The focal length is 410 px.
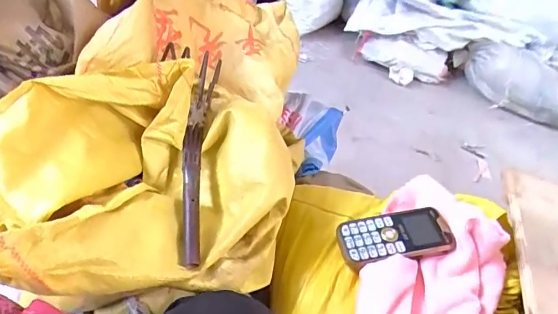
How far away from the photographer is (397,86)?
186.5 centimetres

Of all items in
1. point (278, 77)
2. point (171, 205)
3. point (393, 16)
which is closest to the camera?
point (171, 205)

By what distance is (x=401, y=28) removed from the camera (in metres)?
2.089

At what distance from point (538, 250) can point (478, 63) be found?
1.891 meters

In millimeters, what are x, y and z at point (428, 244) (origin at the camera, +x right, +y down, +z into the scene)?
(169, 99, 471)

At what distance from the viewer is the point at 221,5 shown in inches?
27.17

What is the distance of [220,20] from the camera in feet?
2.311

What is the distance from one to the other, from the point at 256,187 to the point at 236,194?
25mm

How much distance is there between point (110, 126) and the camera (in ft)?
1.534

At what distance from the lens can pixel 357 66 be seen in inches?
75.16

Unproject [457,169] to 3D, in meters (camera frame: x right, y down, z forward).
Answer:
(0.663, 0.048, 1.539)

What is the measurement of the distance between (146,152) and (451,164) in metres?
1.346

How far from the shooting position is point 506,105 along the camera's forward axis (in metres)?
1.900

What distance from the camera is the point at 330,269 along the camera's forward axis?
473 millimetres

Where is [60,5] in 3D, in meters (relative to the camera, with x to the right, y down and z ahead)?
(-0.294, -0.204, 0.558)

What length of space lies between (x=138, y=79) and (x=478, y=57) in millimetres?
2046

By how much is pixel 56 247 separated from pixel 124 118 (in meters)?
0.179

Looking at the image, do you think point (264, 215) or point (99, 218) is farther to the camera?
point (264, 215)

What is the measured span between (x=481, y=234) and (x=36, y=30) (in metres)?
0.580

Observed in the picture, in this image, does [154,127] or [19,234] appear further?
[154,127]

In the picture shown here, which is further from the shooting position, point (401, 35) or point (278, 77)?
point (401, 35)

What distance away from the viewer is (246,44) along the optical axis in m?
0.629

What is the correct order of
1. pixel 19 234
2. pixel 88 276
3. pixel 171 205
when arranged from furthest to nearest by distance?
1. pixel 171 205
2. pixel 88 276
3. pixel 19 234
